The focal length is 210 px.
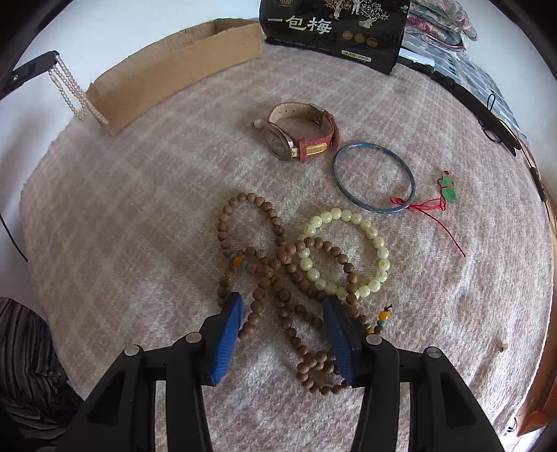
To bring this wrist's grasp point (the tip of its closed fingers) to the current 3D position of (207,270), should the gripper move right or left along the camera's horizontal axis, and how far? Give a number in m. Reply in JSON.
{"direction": "left", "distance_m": 0.048}

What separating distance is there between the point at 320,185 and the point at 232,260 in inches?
3.18

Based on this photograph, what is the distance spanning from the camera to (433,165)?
0.510 feet

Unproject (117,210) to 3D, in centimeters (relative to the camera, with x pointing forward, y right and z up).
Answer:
(15.3, -14.9, 2.8)

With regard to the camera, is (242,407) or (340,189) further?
(340,189)

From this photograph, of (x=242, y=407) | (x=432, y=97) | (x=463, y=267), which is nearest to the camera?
(x=242, y=407)

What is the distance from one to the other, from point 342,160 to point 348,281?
9.3 centimetres

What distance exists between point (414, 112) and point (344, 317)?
0.248 m

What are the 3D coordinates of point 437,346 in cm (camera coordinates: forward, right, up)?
(10.7, 11.1, -7.4)

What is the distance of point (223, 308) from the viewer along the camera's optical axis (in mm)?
101

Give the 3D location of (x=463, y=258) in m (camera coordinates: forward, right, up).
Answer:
(0.125, 0.147, -0.014)

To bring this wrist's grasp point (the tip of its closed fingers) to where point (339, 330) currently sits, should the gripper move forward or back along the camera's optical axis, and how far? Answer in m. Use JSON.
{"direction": "back", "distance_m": 0.042}

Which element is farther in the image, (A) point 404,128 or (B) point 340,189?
(A) point 404,128

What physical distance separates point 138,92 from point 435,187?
33.4 centimetres

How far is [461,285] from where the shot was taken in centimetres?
11.9

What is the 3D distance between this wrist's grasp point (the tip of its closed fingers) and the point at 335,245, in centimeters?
4.8

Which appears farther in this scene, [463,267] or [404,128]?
[404,128]

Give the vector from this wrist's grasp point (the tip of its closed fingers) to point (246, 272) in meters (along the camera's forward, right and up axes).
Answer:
(0.002, -0.022, 0.017)

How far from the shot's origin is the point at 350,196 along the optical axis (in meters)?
0.141

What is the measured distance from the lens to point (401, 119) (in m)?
0.177

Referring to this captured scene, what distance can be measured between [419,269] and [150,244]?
7.70 inches

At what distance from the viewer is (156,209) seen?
0.150 metres

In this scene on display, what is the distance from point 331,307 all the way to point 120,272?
0.511 feet

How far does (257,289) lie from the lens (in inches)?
4.97

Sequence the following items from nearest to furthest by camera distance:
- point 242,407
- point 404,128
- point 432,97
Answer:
point 242,407
point 404,128
point 432,97

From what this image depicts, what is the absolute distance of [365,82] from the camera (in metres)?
0.204

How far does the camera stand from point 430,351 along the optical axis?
6.2cm
